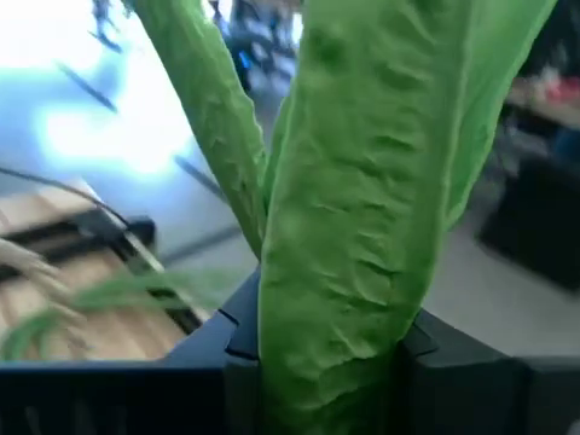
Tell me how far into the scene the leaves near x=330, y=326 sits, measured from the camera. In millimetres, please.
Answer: 65 mm.
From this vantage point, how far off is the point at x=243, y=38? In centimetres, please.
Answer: 336.7 cm.
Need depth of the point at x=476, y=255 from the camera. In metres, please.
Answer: 2.455 m.
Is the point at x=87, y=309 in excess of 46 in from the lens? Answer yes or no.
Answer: No.
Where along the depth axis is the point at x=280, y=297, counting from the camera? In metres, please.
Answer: 0.066 m.
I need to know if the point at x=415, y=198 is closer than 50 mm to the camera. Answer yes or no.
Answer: No.
